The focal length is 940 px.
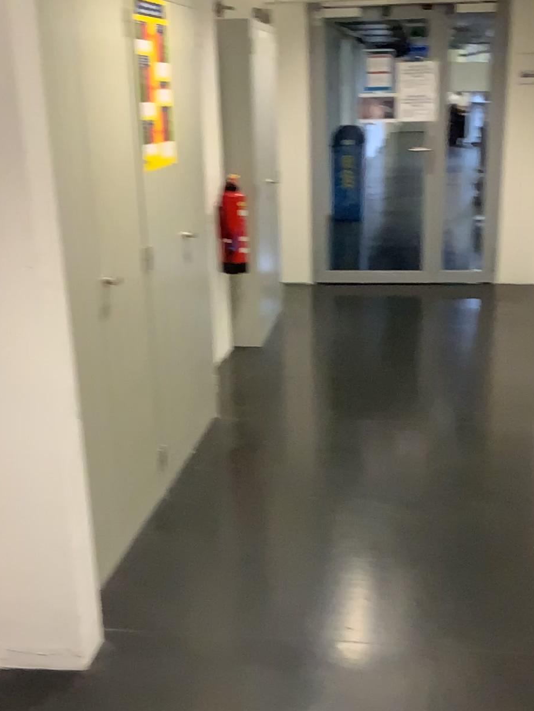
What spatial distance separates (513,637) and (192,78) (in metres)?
2.75

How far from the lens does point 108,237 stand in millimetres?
3111

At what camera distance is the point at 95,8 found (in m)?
2.98

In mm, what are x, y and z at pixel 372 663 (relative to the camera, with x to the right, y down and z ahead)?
(297, 868, 2583)

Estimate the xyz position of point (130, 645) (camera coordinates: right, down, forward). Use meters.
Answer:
(-0.40, 0.85, 2.70)

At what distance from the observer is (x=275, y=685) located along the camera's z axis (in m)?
2.51

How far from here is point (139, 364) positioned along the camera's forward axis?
343 cm

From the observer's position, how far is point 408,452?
4.07 metres

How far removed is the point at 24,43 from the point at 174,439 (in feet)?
6.71

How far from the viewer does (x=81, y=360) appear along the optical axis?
9.47 feet

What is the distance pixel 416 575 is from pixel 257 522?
2.23 ft

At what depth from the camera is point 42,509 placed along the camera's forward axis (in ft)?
8.20

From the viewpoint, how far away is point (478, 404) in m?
4.65

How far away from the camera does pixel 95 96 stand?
9.75 ft

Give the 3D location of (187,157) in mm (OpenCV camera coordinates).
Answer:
(-340, -850, 4108)
